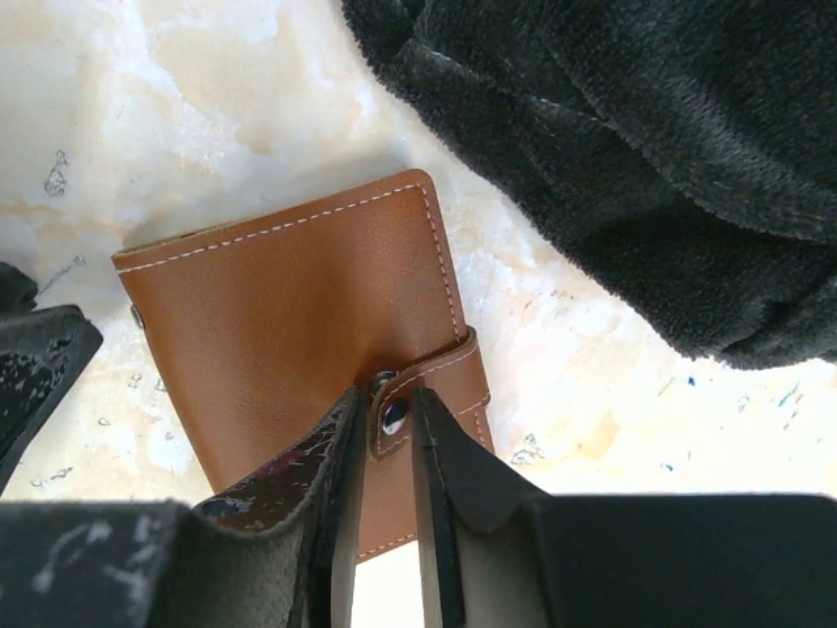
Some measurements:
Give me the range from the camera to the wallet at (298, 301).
Approx. 139 millimeters.

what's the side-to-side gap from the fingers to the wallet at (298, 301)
Left 22 millimeters.

